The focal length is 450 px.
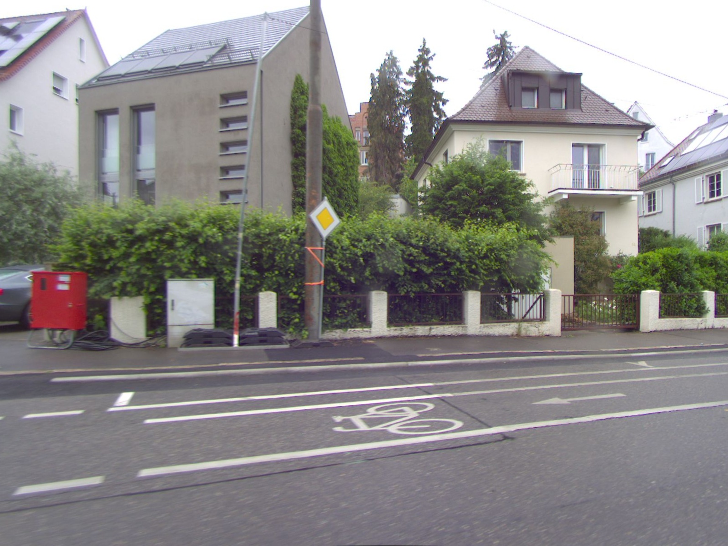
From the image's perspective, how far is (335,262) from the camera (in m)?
9.76

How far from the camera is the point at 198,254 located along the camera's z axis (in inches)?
343

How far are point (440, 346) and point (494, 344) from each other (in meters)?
1.30

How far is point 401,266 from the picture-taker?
10.2m

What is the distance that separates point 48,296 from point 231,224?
3301 millimetres

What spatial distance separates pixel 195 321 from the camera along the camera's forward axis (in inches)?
335

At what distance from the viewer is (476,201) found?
14.9m

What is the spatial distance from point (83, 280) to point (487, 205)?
36.5ft

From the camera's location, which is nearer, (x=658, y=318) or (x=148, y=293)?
(x=148, y=293)

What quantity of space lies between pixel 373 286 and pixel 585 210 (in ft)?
46.5

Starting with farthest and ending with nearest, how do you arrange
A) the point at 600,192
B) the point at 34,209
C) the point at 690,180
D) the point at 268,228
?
the point at 690,180
the point at 600,192
the point at 34,209
the point at 268,228

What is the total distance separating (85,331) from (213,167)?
827 cm

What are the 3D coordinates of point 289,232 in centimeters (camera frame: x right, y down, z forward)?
(-155, -81, 945)

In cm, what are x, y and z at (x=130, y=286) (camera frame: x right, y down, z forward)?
(-430, 25, 855)

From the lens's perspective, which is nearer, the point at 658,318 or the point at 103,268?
the point at 103,268

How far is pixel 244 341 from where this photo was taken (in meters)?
8.38

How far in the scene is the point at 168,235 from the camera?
880 centimetres

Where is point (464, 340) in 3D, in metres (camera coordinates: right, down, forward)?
(2.40, 1.55, 10.57)

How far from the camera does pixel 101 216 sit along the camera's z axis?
857 centimetres

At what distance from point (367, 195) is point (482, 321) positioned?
1903 centimetres

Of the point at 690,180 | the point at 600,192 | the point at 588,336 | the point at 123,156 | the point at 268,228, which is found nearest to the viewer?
the point at 268,228

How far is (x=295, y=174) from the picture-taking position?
18001mm

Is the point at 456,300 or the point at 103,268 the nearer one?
the point at 103,268
